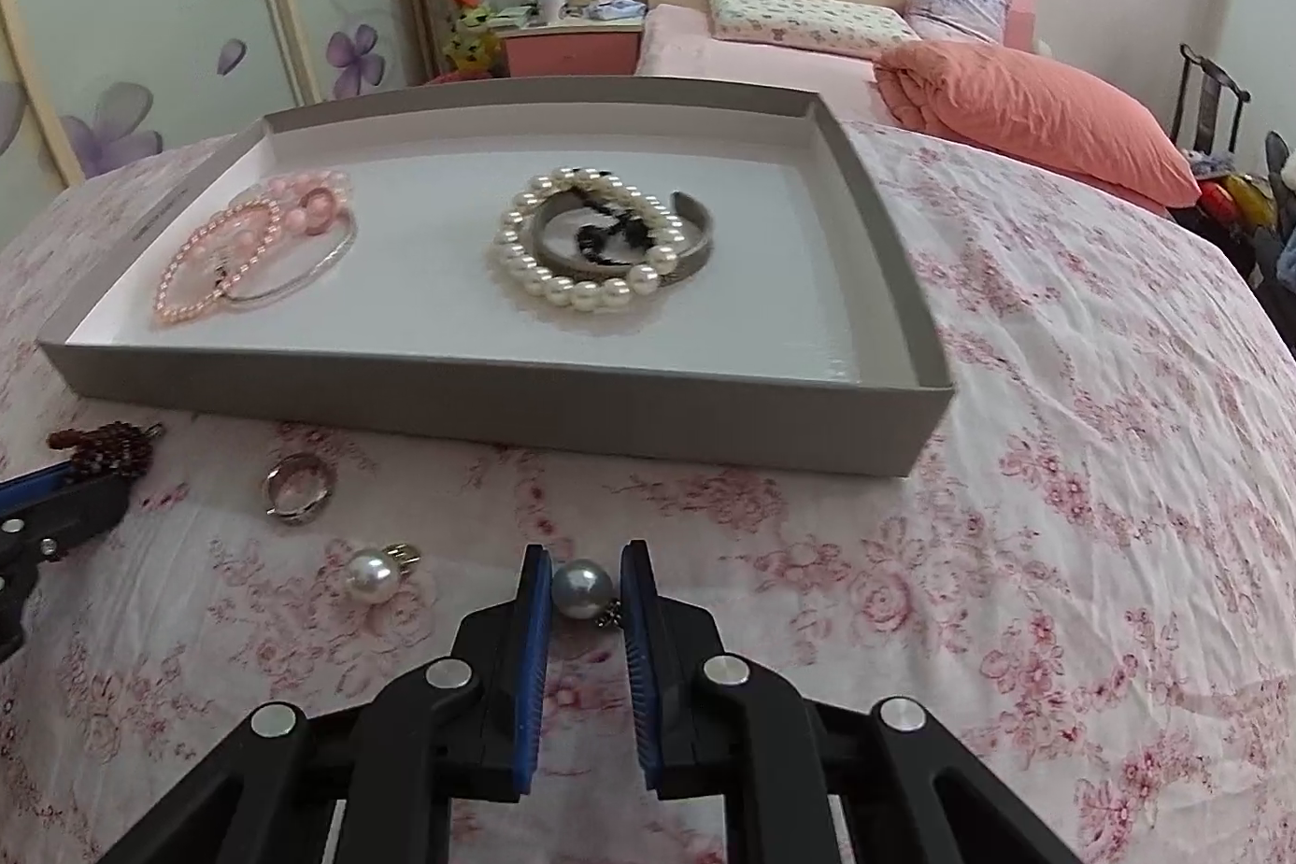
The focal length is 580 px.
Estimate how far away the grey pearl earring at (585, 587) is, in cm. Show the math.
Physical span ≈ 1.4 cm
Opposite edges: (585, 559), (585, 621)
Apparent span = 621 − 559 = 62 px
Distance = focal length × physical span ÷ apparent span = 580 × 1.4 ÷ 62 = 13.1 cm
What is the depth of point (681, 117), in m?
0.26
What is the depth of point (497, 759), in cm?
6.1
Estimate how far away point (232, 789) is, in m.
0.05
